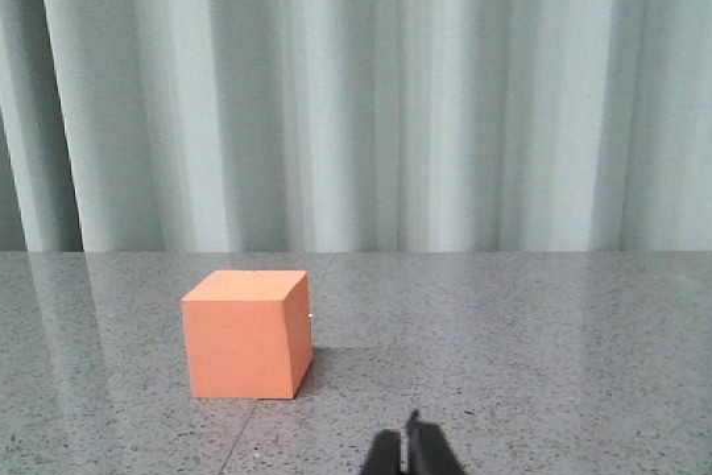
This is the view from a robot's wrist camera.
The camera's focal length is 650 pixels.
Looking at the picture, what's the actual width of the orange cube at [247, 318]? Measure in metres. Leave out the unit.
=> 0.078
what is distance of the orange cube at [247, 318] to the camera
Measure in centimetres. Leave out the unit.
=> 37.0
